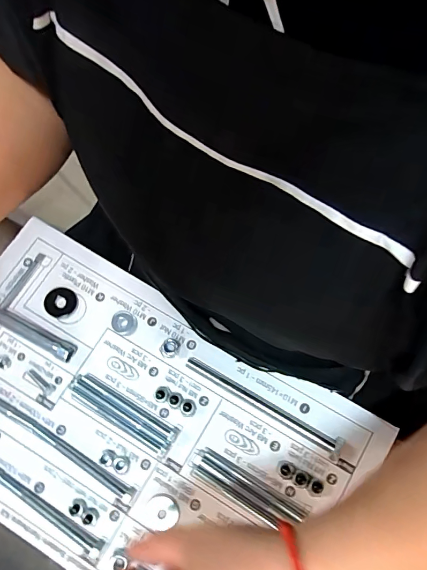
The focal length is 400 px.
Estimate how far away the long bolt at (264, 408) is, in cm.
34.8
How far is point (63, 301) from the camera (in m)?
0.374
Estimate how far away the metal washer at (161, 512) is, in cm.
33.6
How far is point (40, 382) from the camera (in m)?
0.356
